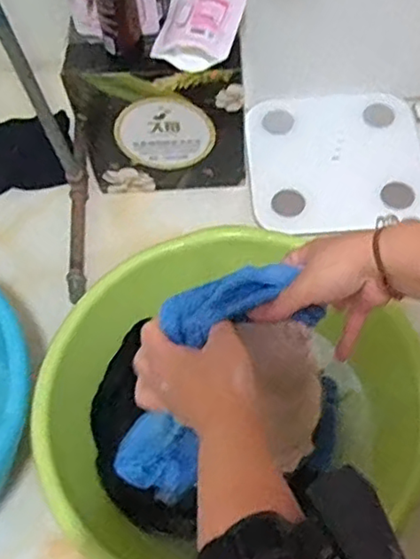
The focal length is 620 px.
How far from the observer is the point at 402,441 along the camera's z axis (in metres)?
0.830

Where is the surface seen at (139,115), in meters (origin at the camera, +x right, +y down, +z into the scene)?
(-0.102, -0.240, 0.932)

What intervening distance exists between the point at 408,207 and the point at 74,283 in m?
0.540

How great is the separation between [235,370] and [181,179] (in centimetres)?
66.2

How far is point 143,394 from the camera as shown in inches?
19.46

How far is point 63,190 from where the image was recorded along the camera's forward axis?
1.067 m

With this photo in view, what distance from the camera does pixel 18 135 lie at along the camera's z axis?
3.768 feet

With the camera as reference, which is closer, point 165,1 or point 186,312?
point 186,312

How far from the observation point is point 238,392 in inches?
16.22

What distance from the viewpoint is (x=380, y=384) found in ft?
2.707

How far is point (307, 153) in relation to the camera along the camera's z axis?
1082 millimetres

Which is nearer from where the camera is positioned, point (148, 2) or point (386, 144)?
point (148, 2)

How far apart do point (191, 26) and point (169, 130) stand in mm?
156

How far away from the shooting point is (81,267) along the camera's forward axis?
0.984 metres

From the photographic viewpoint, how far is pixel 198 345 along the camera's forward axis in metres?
0.474

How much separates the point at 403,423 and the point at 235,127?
579 mm

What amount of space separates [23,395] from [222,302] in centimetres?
39.1

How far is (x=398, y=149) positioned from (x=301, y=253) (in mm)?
631

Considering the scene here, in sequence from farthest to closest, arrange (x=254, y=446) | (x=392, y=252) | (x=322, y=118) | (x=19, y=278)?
(x=322, y=118) > (x=19, y=278) > (x=392, y=252) > (x=254, y=446)

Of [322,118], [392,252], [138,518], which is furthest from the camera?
[322,118]

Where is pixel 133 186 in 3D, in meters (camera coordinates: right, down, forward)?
(-0.126, -0.155, 1.056)

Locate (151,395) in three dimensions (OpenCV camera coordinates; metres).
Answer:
(-0.046, 0.092, 0.491)
